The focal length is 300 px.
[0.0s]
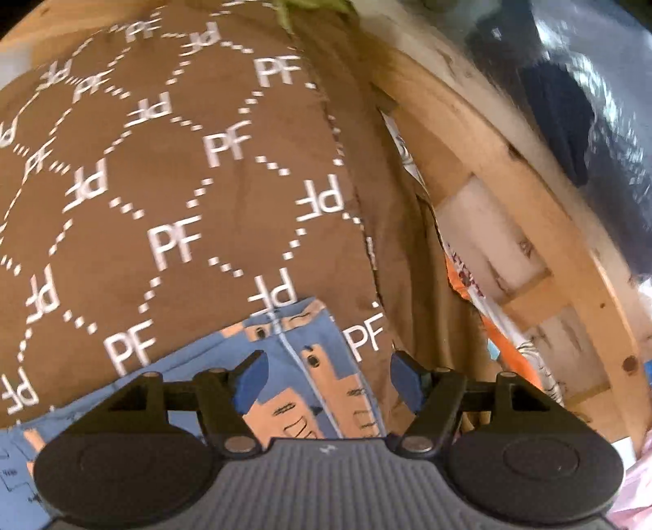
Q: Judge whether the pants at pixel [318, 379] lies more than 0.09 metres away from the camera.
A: Yep.
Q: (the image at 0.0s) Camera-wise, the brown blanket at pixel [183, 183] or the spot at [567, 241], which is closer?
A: brown blanket at pixel [183, 183]
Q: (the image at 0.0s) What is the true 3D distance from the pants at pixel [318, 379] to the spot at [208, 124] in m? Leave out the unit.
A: 0.196
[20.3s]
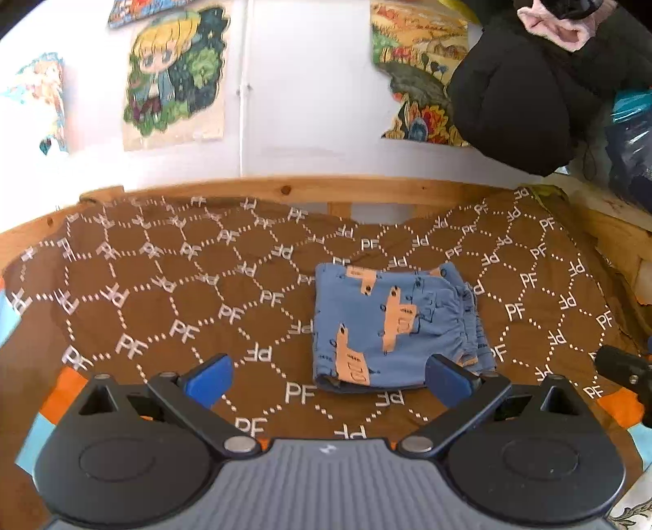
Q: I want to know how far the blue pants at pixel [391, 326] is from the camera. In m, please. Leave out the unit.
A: 0.356
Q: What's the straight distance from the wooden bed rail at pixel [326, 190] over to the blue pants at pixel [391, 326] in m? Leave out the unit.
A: 0.346
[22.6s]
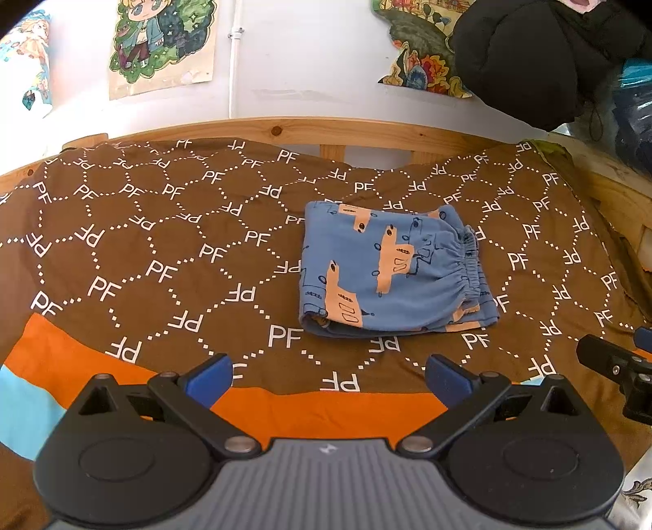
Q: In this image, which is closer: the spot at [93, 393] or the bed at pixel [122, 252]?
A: spot at [93, 393]
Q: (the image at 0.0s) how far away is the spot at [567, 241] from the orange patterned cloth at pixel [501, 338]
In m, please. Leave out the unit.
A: 0.138
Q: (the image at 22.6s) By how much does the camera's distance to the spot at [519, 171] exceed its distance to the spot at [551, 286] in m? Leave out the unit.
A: 0.126
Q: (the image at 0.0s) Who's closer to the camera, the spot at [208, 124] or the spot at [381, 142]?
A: spot at [208, 124]
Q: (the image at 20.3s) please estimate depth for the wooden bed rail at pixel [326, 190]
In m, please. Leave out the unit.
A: 0.593
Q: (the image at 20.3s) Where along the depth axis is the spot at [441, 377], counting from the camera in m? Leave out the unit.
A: 0.118
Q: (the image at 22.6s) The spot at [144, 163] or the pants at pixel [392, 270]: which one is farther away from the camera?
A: spot at [144, 163]
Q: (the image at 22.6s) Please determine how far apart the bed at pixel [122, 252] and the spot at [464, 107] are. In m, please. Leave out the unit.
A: 0.741
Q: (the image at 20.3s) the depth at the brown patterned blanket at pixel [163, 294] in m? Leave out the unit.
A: 0.355
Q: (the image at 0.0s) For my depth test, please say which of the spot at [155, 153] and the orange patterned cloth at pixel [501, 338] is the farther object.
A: orange patterned cloth at pixel [501, 338]
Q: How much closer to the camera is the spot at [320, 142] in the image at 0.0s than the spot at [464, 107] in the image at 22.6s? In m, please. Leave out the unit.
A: 0.381
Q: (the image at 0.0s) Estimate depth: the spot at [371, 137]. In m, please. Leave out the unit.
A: 0.236
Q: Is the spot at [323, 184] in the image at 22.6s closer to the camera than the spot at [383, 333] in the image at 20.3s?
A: Nope.
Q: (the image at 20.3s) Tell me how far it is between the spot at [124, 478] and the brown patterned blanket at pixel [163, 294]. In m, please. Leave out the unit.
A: 0.361
